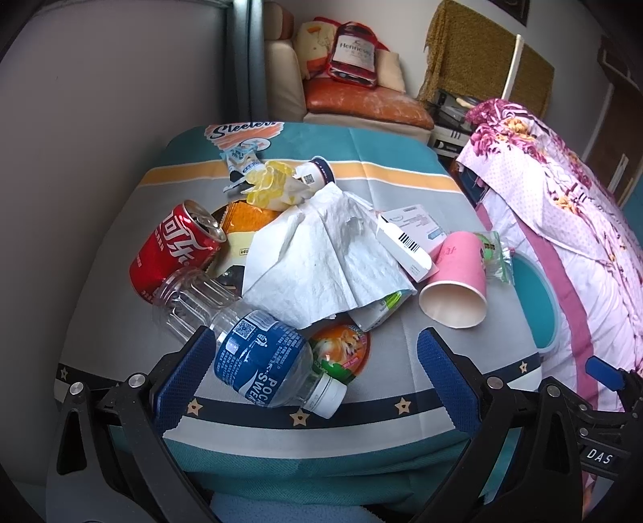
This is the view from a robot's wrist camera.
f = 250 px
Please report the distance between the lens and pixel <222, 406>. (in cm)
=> 17.5 centimeters
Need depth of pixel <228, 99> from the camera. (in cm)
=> 83.3 centimeters
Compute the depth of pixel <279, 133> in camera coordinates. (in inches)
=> 18.2 inches
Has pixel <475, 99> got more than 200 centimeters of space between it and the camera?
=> No
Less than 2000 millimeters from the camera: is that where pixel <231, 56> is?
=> Yes
